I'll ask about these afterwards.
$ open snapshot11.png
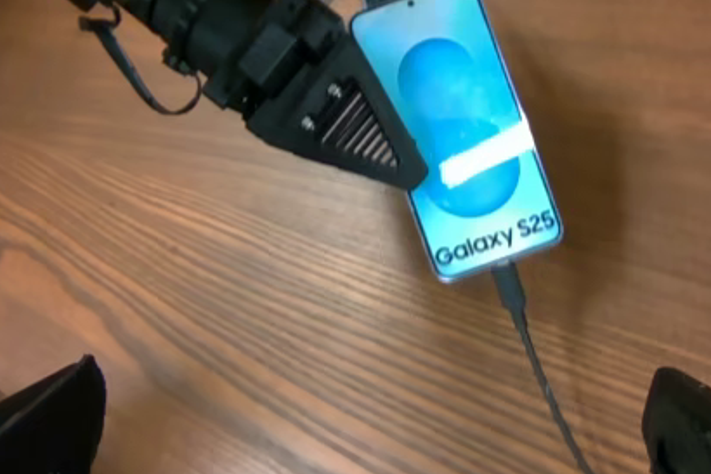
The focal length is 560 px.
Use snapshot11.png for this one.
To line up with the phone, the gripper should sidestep right.
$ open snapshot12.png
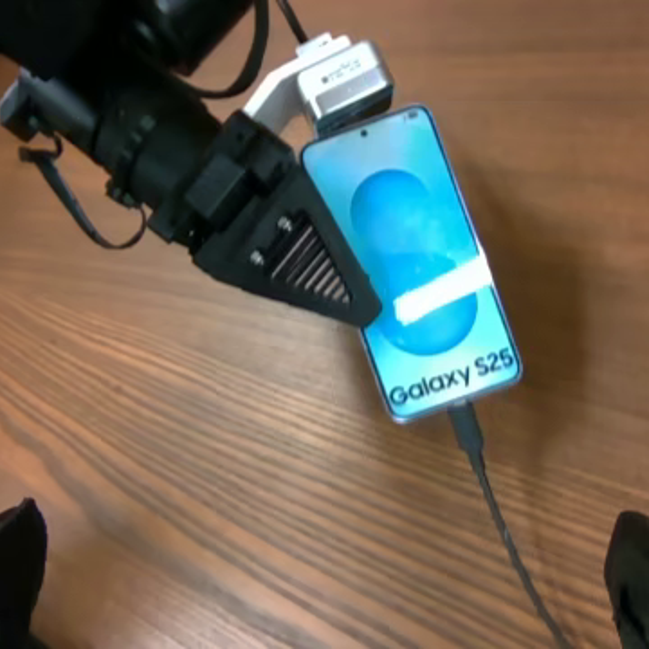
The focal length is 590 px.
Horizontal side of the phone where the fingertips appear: left
